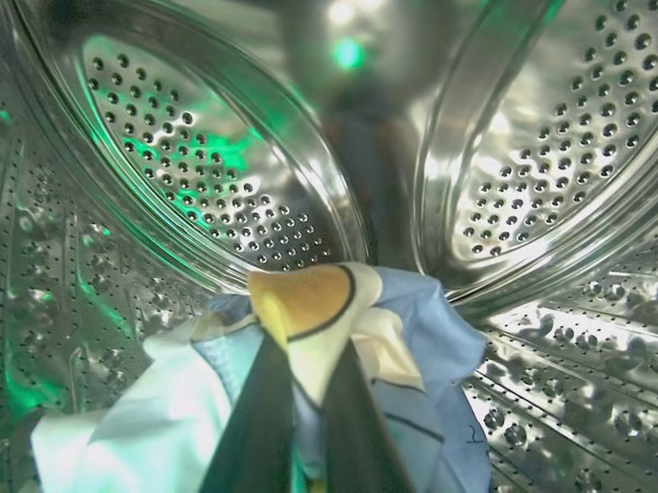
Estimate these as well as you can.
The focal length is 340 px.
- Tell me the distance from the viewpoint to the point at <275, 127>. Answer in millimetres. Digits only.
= 275
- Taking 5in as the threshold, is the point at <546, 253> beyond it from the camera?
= yes
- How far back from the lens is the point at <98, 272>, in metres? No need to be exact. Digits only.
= 0.27
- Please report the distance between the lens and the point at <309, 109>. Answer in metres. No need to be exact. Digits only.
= 0.26
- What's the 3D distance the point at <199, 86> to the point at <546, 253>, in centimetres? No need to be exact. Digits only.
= 33
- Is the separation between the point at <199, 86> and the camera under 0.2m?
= no
